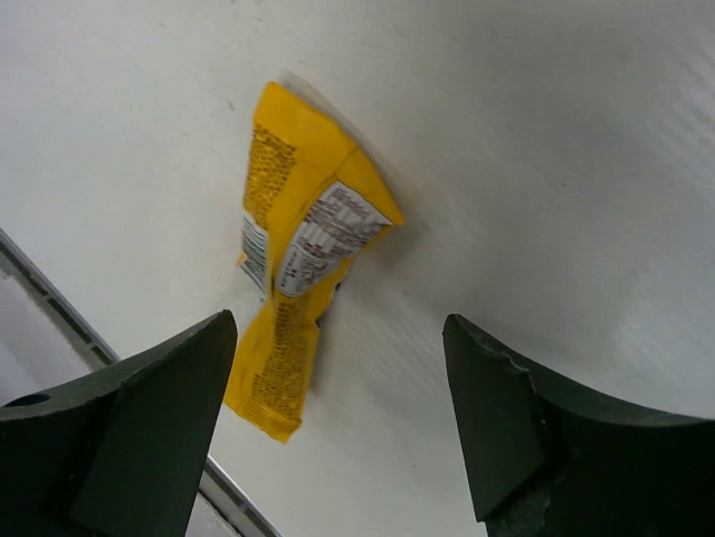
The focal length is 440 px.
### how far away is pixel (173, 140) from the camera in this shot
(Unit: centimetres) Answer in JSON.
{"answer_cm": 18.5}

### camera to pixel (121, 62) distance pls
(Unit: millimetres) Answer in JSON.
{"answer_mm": 181}

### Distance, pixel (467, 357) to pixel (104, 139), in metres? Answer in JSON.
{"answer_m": 0.194}

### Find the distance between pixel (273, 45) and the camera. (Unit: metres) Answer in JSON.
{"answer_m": 0.145}

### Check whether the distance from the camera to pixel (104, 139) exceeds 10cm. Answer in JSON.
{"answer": true}

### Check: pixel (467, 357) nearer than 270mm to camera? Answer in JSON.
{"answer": true}

